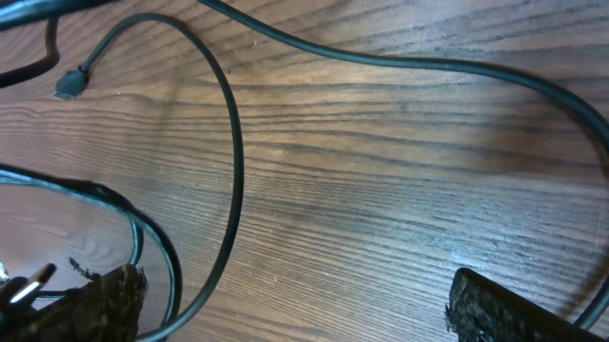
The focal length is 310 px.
Is the small plug left or right of the gripper, and by how much?
Left by 18.7 cm.
In its own camera frame, must the tool tip rise or drop to point straight at the small plug?
Up.
Tell me how far into the scene the small plug sits, measured from the camera.
~24.6 cm.
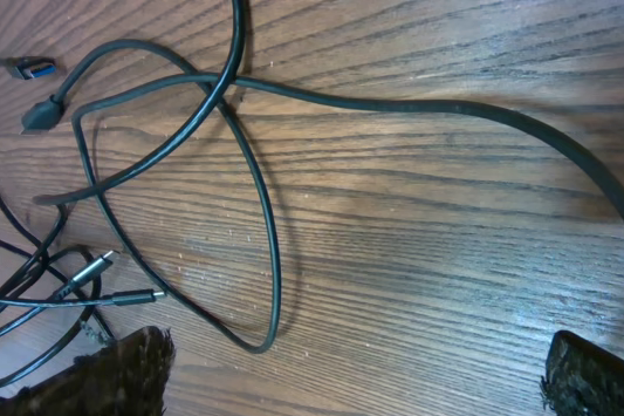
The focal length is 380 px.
Is the small plug seen at (41,118) left or right of the gripper, and by how much?
Left by 20.7 cm.
In its own camera frame, must the tool tip rise or drop to point straight at the small plug seen at (41,118)?
Up.
Tell me how far into the scene the small plug seen at (41,118) sits, measured from the camera.
~23.9 cm.
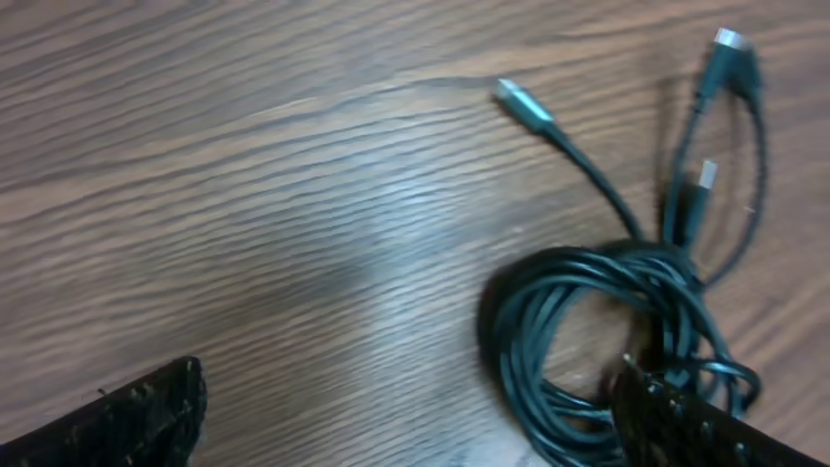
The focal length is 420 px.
Is the small plug seen at (516,99) left or right of the gripper, and by how much?
Right by 4.7 cm.
In its own camera frame, must the tool tip rise or drop to point straight at the small plug seen at (516,99)?
Up.
Tell me how far into the scene the small plug seen at (516,99) sits, measured from the camera.
~19.3 cm.
